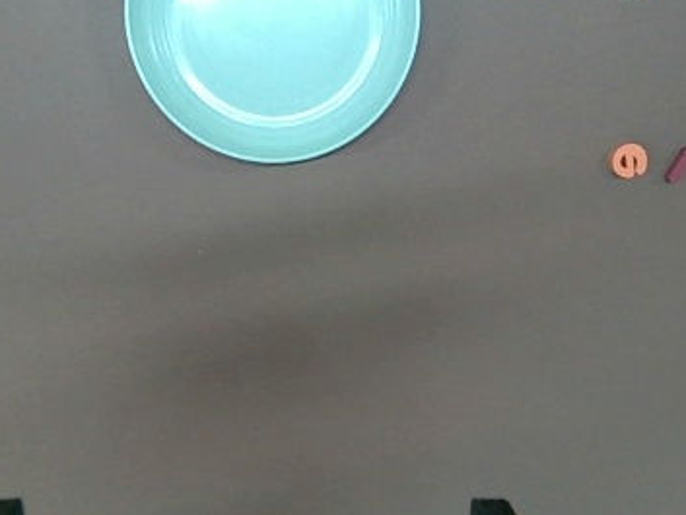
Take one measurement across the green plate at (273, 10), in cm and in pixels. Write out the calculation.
Actual size ≈ 19.8 cm
Edges: (125, 11), (420, 11)
Size in the image = 420 - 125 = 295 px
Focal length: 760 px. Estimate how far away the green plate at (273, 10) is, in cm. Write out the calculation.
Distance = focal length × actual size / size in the image = 760 × 19.8 / 295 = 51.0 cm
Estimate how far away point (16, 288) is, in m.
0.562
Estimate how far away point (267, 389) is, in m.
0.584
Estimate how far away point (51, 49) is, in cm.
52.5
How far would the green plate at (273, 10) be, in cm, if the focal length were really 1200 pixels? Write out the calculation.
Distance = focal length × actual size / size in the image = 1200 × 19.8 / 295 = 80.5 cm
